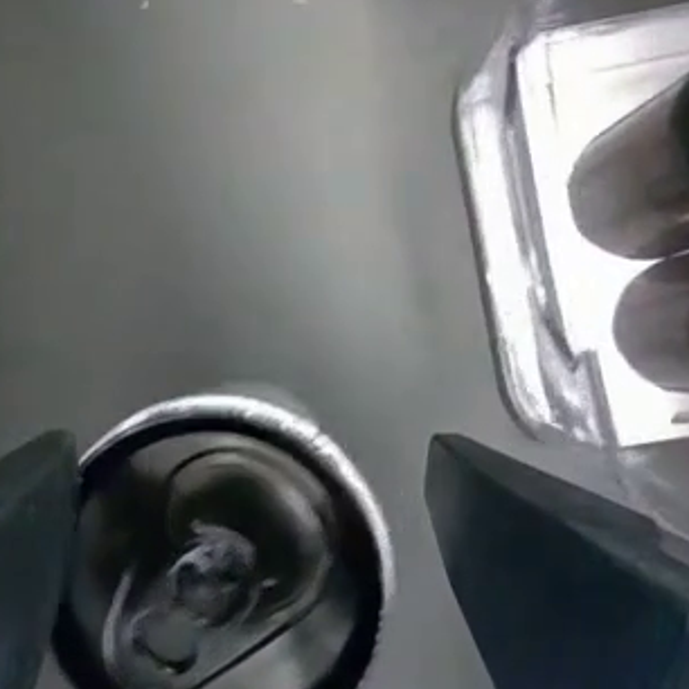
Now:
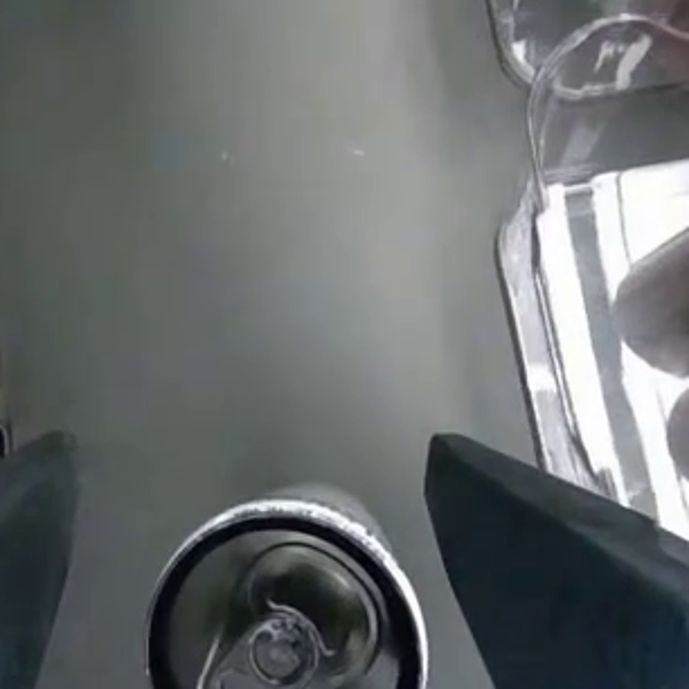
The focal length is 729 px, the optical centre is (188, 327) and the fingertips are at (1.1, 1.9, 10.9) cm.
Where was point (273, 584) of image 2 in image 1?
[200, 501]
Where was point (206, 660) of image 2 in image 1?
[115, 599]
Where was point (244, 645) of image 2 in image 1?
[164, 580]
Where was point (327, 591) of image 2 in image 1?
[267, 505]
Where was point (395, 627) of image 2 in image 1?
[351, 550]
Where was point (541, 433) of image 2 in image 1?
[496, 325]
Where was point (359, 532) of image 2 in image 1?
[305, 433]
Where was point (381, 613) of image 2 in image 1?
[335, 530]
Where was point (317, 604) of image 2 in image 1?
[254, 522]
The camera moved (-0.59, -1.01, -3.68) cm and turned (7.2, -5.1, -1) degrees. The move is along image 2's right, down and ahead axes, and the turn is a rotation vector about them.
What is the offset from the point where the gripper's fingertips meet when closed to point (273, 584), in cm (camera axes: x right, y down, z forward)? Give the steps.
Same point in image 1: (200, 501)
Lens distortion: small
With the camera's turn undone = (200, 501) rotated by (-7.2, 5.1, 1) degrees = (263, 603)
Parallax in y = 603 - 584 = 19 px
Pixels from centre = 603 - 327 = 276 px
Depth = (focal length * move down - pixels from centre * move ahead) / parallax = (729 * (-1.01) - 276 * (-3.68)) / 19 = (-736.29 - (-1015.68)) / 19 = 279.39 / 19 = 14.7 cm
Right of the camera = (x - centre x) * depth / focal length = (273 - 188) * 14.7 / 729 = 1.7 cm
Down from the camera = (y - centre y) * depth / focal length = (584 - 327) * 14.7 / 729 = 5.2 cm
Offset = (right, down, depth) - fingertips = (1.7, 5.2, 14.7) - (1.1, 1.9, 10.9) = (0.6, 3.3, 3.8) cm
Between the fingers? no
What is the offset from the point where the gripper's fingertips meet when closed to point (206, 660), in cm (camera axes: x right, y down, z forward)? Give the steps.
Same point in image 1: (115, 599)
Lens distortion: small
With the camera's turn undone = (115, 599) rotated by (-7.2, 5.1, 1) degrees = (172, 706)
Parallax in y = 706 - 660 = 46 px
Pixels from centre = 706 - 327 = 379 px
Depth = (focal length * move down - pixels from centre * move ahead) / parallax = (729 * (-1.01) - 379 * (-3.68)) / 46 = (-736.29 - (-1394.72)) / 46 = 658.43 / 46 = 14.3 cm
Right of the camera = (x - centre x) * depth / focal length = (206 - 188) * 14.3 / 729 = 0.4 cm
Down from the camera = (y - centre y) * depth / focal length = (660 - 327) * 14.3 / 729 = 6.5 cm
Offset = (right, down, depth) - fingertips = (0.4, 6.5, 14.3) - (1.1, 1.9, 10.9) = (-0.7, 4.6, 3.4) cm
Between the fingers? no
